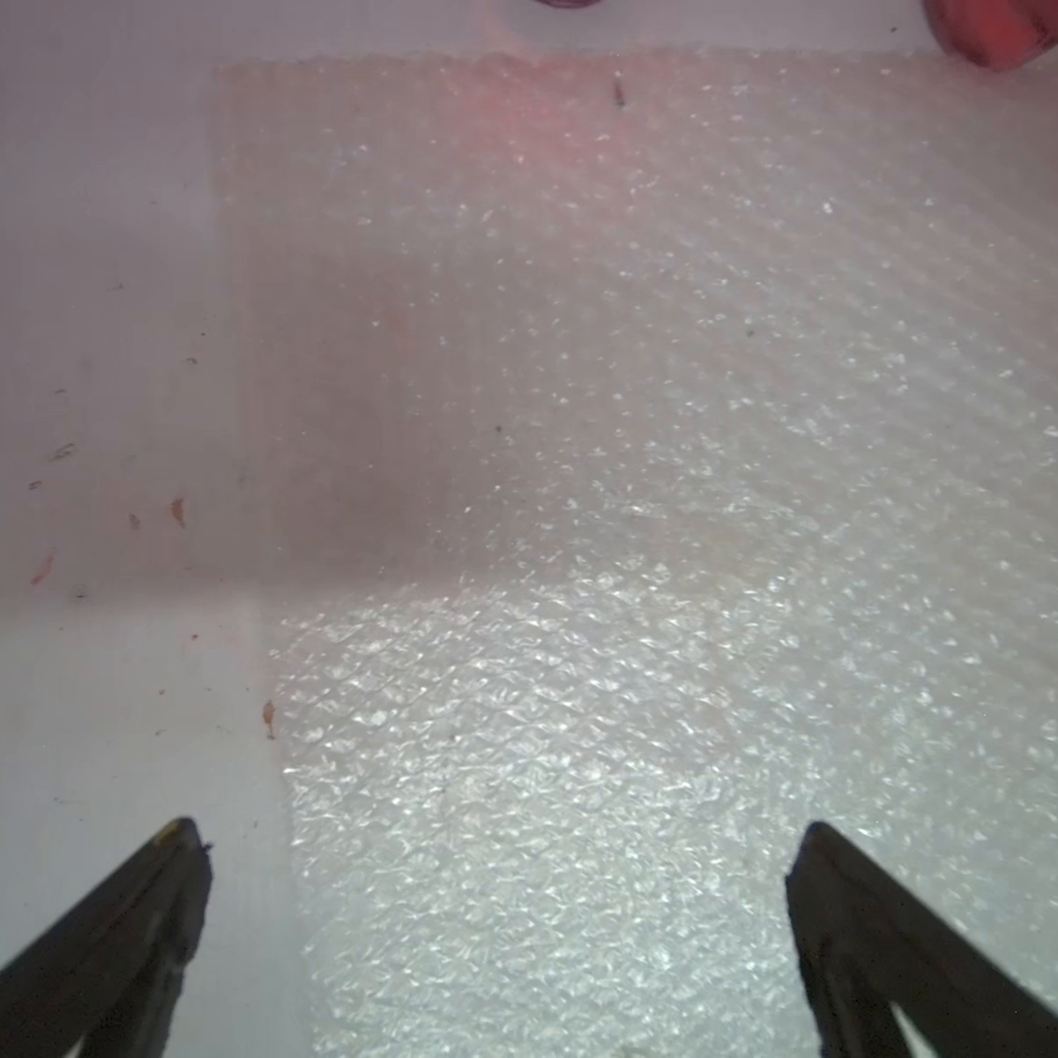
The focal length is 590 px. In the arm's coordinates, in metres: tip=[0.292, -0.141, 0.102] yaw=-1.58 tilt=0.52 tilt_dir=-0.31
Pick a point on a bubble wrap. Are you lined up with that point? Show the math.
Bubble wrap: at (676, 321)
Spot straight below the gripper: (439, 703)
Offset right in the image: about 0.076 m
Offset up in the image: about 0.113 m
Image right, in the arm's axes = (cos(yaw), sin(yaw)) = (cos(-1.58), sin(-1.58)) = (-0.009, -1.000)
Image up, in the arm's axes = (-sin(yaw), cos(yaw)) = (1.000, -0.009)
Move = offset right * image right + offset up * image up = 0.076 * (-0.009, -1.000) + 0.113 * (1.000, -0.009) = (0.112, -0.077) m
Target = tip + move = (0.292, -0.141) + (0.112, -0.077) = (0.404, -0.218) m
Distance to move = sqrt(0.112^2 + (-0.077)^2) = 0.136 m
Lined up (within 0.02 m)? 0.136 >= 0.02, so no
